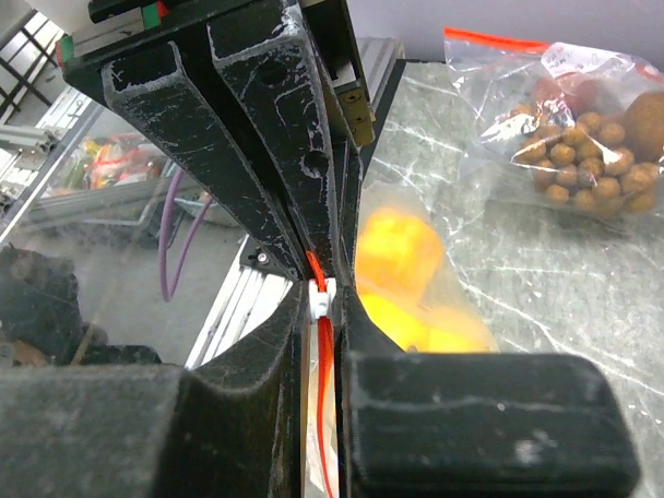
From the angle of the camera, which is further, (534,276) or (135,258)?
(135,258)

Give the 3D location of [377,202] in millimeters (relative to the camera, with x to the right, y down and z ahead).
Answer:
(53, -54, 500)

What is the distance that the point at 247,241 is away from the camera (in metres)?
0.512

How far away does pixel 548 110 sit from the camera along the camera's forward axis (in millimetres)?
392

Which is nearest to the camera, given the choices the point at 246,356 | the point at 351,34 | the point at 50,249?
the point at 246,356

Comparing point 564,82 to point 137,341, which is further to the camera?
point 137,341

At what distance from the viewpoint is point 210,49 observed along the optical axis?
106 millimetres

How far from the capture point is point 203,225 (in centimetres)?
55.3

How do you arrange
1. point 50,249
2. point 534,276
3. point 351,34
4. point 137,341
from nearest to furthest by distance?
point 351,34
point 534,276
point 137,341
point 50,249

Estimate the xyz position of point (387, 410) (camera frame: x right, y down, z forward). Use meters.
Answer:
(0.004, 0.013, 0.034)

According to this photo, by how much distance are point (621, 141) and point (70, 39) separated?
420mm

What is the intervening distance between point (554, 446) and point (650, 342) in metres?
0.428

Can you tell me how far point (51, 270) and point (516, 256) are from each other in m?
0.590

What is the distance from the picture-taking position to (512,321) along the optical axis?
1.311 ft

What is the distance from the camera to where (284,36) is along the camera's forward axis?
95mm

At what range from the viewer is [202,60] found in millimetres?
108

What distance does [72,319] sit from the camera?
21.31 inches

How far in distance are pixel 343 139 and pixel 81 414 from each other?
0.147 meters

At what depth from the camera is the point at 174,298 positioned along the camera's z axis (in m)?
0.515

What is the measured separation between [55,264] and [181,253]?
0.204 metres

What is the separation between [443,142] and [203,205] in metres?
0.312

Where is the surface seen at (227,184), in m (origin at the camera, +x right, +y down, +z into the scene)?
(-0.031, -0.020, 0.130)
